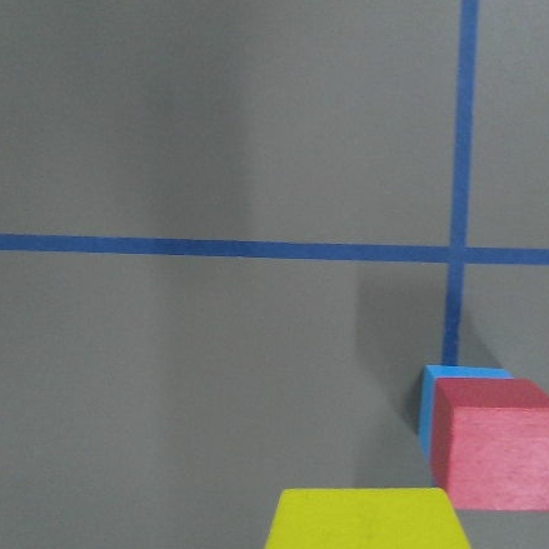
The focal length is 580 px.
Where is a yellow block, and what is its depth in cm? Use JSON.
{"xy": [337, 537], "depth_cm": 15.2}
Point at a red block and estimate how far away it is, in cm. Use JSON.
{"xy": [497, 429], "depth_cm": 27.1}
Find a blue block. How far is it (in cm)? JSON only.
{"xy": [433, 373], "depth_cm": 35.0}
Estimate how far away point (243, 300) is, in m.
0.364
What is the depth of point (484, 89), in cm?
34.5
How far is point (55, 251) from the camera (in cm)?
36.3
